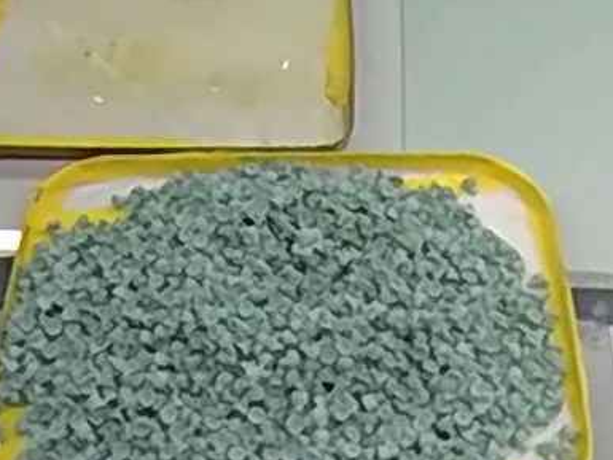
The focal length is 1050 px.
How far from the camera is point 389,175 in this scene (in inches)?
22.73

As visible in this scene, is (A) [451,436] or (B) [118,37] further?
(B) [118,37]

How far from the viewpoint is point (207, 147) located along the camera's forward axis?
0.586 metres

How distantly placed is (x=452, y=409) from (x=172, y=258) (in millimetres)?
154

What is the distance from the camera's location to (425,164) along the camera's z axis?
584 mm

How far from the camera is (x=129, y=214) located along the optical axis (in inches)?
22.34

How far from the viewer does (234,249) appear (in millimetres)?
533

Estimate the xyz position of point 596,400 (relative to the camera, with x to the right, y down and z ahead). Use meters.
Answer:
(0.133, 0.078, 0.501)

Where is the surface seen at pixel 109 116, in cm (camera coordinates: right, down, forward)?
(-11.7, -6.7, 61.0)

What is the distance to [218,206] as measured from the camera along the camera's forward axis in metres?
0.550

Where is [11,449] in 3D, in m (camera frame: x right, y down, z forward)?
(-0.135, 0.100, 0.480)

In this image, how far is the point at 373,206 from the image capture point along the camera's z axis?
551mm

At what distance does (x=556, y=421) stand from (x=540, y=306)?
2.39 inches

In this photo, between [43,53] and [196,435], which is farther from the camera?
[43,53]

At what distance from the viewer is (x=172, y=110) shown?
614 millimetres

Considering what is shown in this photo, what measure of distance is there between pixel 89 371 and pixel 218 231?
9.6 centimetres

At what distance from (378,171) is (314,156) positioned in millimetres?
39

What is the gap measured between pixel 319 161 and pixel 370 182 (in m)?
0.038

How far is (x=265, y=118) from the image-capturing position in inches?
24.36

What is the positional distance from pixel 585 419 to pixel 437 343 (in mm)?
74

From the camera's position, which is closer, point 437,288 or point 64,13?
point 437,288
